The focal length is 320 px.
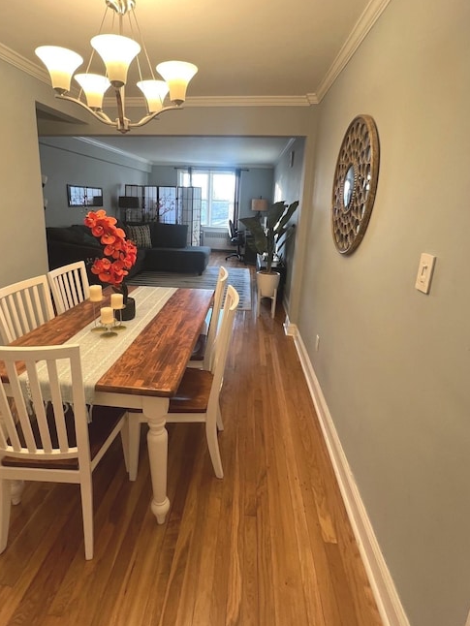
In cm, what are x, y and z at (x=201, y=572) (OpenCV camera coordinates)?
(-15, 102, 138)

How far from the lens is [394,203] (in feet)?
4.39

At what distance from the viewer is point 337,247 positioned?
2.08m

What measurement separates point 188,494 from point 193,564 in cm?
33

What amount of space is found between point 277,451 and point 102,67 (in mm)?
3162

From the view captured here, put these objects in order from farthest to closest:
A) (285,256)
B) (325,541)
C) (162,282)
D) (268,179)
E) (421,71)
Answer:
(268,179), (162,282), (285,256), (325,541), (421,71)

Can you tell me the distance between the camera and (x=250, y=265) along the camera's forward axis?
7720 millimetres

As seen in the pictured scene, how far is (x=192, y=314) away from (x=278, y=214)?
2347mm

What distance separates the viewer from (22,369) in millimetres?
1242

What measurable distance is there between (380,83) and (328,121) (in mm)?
1133

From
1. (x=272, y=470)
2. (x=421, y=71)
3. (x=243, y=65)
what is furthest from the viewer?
(x=243, y=65)

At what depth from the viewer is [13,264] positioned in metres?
2.31

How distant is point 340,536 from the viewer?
1.58 meters

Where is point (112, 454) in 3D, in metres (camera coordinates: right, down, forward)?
(-0.72, 0.81, 1.89)

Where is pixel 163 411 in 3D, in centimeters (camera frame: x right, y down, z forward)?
(-30, 39, 133)

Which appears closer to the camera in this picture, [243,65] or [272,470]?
[272,470]

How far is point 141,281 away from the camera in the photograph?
221 inches

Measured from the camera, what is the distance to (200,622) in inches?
48.5

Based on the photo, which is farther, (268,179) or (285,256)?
(268,179)

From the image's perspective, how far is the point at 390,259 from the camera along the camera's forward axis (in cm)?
137

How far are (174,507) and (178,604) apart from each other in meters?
0.39

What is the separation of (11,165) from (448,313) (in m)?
2.75

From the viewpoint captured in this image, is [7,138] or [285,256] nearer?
[7,138]
